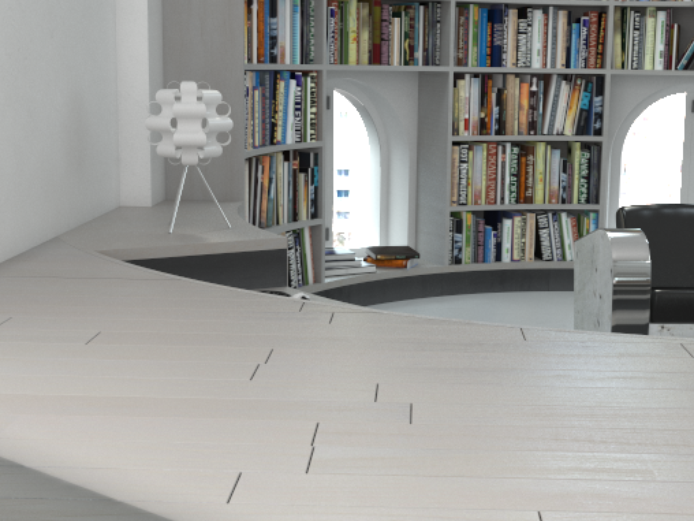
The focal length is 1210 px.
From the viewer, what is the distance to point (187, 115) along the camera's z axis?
420 centimetres

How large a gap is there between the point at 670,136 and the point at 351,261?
26049 mm

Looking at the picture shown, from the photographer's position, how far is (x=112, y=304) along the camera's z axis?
119 inches

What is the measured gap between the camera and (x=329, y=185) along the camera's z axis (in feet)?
36.7

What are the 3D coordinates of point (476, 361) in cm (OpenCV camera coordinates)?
(27, 21, 248)

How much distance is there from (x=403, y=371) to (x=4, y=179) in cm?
175

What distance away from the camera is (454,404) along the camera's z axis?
2.17 meters

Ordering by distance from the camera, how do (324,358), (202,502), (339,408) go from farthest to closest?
(324,358) → (339,408) → (202,502)

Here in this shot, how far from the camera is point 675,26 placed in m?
6.77

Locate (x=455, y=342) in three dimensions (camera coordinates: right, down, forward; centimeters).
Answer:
(24, 18, 265)

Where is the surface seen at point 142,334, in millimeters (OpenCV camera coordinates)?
(-452, 164, 2704)

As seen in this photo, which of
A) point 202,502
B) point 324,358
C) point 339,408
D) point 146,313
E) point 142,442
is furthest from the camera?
point 146,313

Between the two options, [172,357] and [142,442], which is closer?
[142,442]

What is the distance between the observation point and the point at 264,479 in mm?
1769

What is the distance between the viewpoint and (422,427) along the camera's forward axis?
203 centimetres

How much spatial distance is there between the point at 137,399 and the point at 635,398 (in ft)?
2.98

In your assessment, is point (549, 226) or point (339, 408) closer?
point (339, 408)

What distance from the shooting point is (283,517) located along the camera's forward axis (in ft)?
5.32

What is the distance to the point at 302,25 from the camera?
237 inches

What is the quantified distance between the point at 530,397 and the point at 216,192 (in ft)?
10.7

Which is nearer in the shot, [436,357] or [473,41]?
[436,357]

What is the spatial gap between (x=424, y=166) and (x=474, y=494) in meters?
5.33

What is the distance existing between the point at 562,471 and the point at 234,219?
118 inches
